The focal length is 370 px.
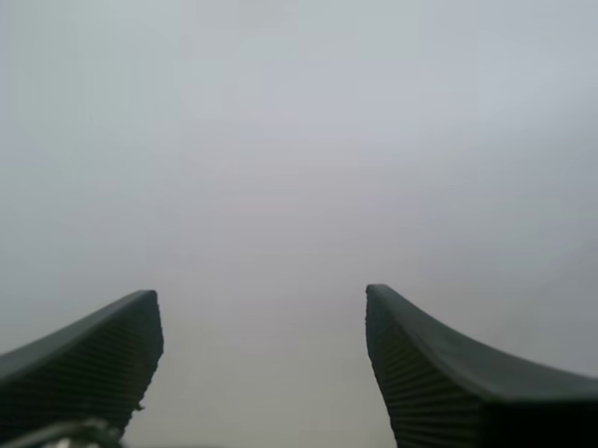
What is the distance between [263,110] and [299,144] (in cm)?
6.1

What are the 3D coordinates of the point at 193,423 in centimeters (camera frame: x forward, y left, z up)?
(47.2, 14.6, -26.3)

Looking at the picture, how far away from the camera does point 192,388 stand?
1.530 feet

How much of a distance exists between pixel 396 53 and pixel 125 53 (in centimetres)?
33.3

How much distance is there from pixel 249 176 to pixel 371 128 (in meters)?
0.162

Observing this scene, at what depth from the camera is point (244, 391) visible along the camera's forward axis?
46.8cm

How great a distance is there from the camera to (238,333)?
0.459 m

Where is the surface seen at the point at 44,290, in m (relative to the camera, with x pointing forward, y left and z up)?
(0.446, 0.324, -0.084)

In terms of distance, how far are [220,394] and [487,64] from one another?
54.0 cm

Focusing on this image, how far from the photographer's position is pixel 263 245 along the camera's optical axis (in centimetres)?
45.4

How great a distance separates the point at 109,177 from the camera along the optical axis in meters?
0.445

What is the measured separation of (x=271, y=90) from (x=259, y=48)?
5.3cm

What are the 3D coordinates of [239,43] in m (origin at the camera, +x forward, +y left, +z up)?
(0.444, 0.081, 0.221)

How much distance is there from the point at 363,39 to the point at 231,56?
0.165 m

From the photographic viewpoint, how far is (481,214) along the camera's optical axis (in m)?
0.459

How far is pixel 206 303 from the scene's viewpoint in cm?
45.4

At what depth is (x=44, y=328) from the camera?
448 millimetres

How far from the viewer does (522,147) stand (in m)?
0.455
